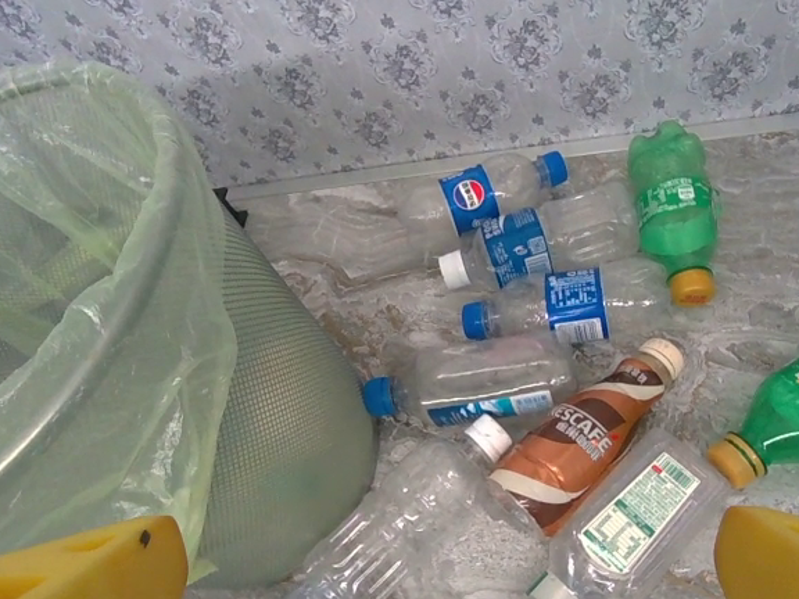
Imagine arms parked at each side of the frame. Which arm, right or left, would need to stretch less to reach the brown bottle at 551,470? Answer in JSON.

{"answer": "right"}

If the picture were gradually cropped from its left side, which of the yellow cap at 737,461 or the brown bottle at 551,470 would survive longer? Answer in JSON.

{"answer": "the yellow cap"}

Say the yellow cap at 737,461 is blown rightward. Does it drift toward the middle or the edge of the image? Answer in JSON.

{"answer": "the edge"}

